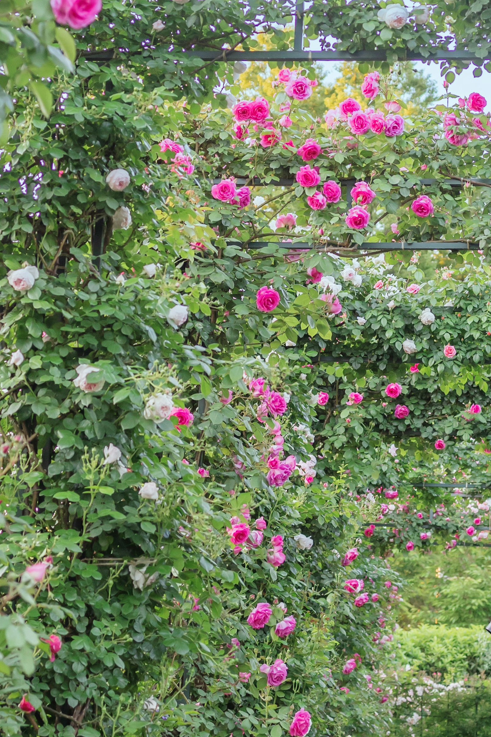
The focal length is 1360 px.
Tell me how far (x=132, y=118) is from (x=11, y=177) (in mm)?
380

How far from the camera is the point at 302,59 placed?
4797 millimetres

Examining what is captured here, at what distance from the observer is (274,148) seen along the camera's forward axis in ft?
17.6

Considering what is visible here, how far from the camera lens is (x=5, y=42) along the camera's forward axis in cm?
229

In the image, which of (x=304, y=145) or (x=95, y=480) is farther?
(x=304, y=145)

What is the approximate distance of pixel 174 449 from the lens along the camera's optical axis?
3.93 m

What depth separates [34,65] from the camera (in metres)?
2.36

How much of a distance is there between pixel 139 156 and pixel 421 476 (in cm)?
701

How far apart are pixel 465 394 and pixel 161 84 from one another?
507 cm

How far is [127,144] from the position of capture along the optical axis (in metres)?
3.87

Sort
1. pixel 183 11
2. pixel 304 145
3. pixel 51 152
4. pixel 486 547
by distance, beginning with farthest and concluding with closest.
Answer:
pixel 486 547
pixel 304 145
pixel 183 11
pixel 51 152

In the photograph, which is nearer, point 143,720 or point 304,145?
point 143,720

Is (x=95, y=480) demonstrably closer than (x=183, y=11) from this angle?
Yes

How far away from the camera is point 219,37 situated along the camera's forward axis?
4683 millimetres

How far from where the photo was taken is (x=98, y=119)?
380cm

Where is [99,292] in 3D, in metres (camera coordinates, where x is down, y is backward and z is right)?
(-0.21, -3.79, -0.41)

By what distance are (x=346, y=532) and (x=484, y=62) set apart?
359 cm

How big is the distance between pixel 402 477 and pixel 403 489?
14 cm

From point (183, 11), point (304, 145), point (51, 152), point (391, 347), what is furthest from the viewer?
point (391, 347)

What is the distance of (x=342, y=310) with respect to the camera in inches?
249

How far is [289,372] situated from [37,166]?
9.71 ft

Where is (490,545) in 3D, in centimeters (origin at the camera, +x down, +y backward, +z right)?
(158, -1236, 221)

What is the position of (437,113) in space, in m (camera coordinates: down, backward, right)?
(-1.04, -5.46, 0.79)
